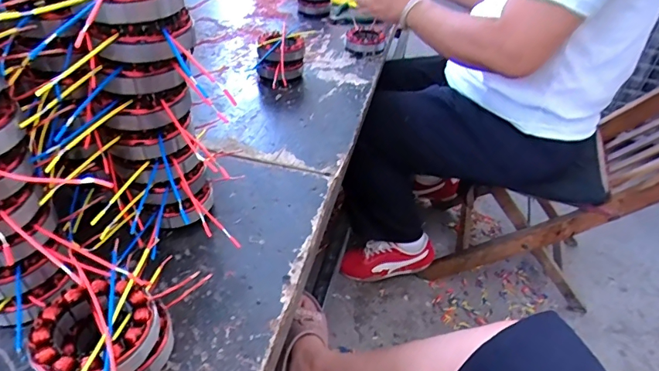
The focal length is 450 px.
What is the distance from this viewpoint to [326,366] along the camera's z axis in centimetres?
67.9

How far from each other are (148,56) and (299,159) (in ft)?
0.906

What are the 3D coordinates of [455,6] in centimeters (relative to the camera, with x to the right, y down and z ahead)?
(29.4, -41.7, 104.9)

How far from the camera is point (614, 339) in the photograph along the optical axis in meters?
1.039

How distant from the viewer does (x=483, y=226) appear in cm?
132.8

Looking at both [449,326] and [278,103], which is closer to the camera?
[278,103]

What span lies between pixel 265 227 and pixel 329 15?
0.776 metres

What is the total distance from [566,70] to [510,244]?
40.6 centimetres

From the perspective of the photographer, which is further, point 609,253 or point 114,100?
point 609,253

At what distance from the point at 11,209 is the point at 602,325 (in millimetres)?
1186

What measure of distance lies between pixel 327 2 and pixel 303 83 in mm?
399

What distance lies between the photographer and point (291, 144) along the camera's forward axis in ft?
2.145

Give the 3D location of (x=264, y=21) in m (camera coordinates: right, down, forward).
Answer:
(-0.154, -0.392, 1.075)

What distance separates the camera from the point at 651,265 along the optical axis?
123.5 centimetres

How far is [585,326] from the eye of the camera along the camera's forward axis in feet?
3.483

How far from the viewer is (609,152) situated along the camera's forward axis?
3.298 feet

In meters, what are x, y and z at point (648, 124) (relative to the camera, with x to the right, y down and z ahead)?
(0.731, -0.139, 1.032)

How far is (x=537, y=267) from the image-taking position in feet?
3.849

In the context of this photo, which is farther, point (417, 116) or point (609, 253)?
point (609, 253)

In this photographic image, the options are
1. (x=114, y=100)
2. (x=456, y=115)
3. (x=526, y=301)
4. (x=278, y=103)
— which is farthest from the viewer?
(x=526, y=301)

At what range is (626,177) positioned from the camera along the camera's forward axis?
93.8 cm

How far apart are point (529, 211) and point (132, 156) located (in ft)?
3.323

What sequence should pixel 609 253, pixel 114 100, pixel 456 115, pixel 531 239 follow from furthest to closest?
1. pixel 609 253
2. pixel 531 239
3. pixel 456 115
4. pixel 114 100
